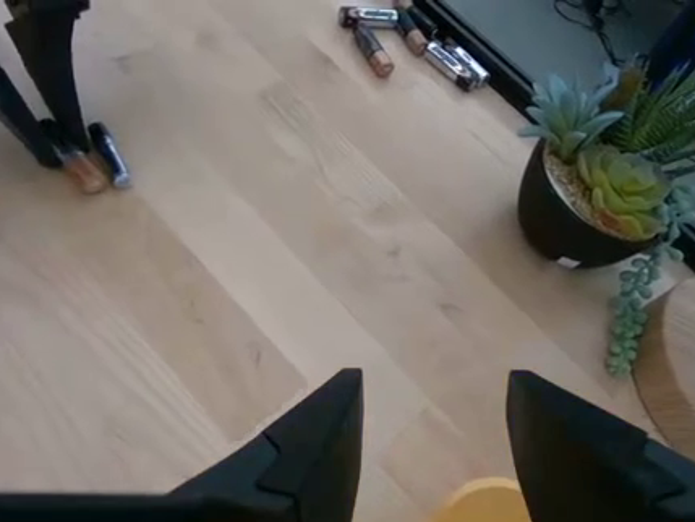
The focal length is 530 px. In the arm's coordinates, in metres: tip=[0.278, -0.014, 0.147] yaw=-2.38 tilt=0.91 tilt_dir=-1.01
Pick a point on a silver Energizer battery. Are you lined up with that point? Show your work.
Silver Energizer battery: pixel (444, 62)
Where the gripper would land if it went straight down: (325, 501)
Error right in the picture ≈ 0.079 m
Error up in the picture ≈ 0.345 m
Picture right, in the arm's axes = (cos(yaw), sin(yaw)) = (cos(-2.38), sin(-2.38)) = (-0.724, -0.690)
Picture up, in the arm's axes = (-sin(yaw), cos(yaw)) = (0.690, -0.724)
Move = error right × picture right + error up × picture up = 0.079 × (-0.724, -0.690) + 0.345 × (0.690, -0.724) = (0.181, -0.304) m
Goal = tip + move = (0.278, -0.014) + (0.181, -0.304) = (0.459, -0.318) m
Distance to move = √(0.181² + (-0.304)²) = 0.354 m
Lined up (within 0.02 m)? 0.354 ≥ 0.02, so no
